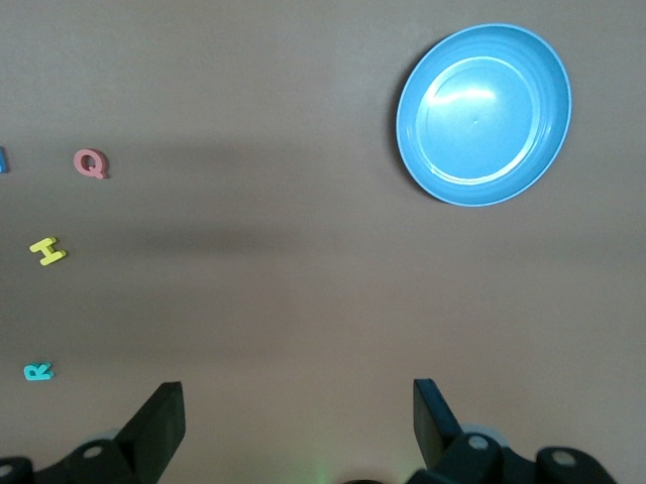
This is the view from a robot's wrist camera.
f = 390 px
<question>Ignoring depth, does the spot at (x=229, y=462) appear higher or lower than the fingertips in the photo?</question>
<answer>lower</answer>
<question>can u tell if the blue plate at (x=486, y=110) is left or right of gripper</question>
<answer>right</answer>
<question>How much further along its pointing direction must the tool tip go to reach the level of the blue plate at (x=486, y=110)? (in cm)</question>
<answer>30.9</answer>
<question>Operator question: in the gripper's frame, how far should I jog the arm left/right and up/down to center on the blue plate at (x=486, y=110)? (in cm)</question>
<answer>20.1 right and 18.0 up</answer>
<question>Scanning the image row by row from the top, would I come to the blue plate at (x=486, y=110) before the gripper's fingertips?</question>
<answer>yes</answer>
